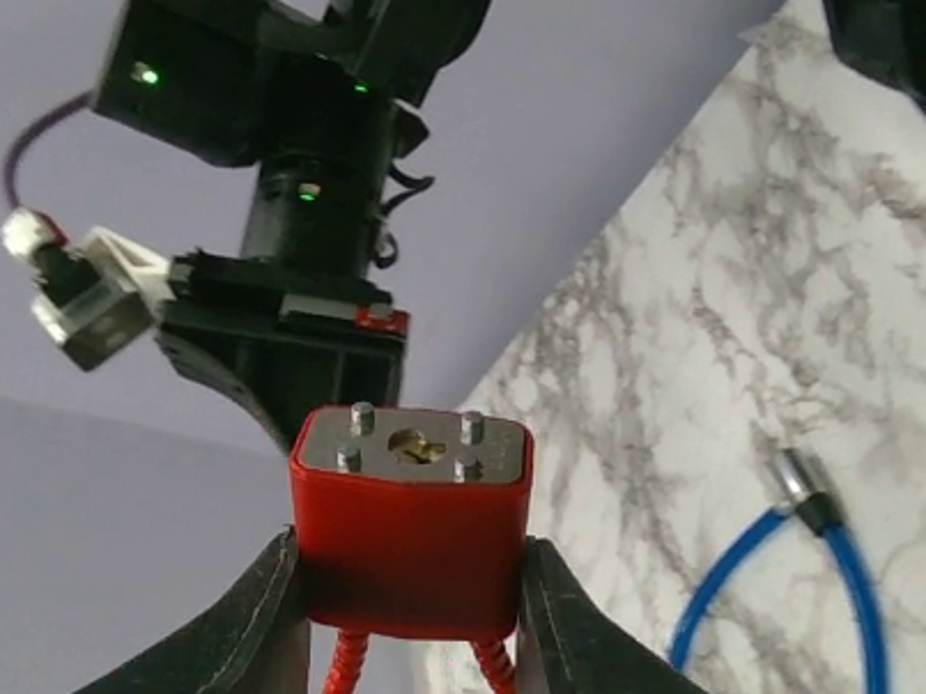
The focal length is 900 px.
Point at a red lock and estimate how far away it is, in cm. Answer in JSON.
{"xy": [410, 495], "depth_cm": 12.1}
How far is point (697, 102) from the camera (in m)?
0.83
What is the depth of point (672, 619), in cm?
68.2
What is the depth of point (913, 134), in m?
0.59
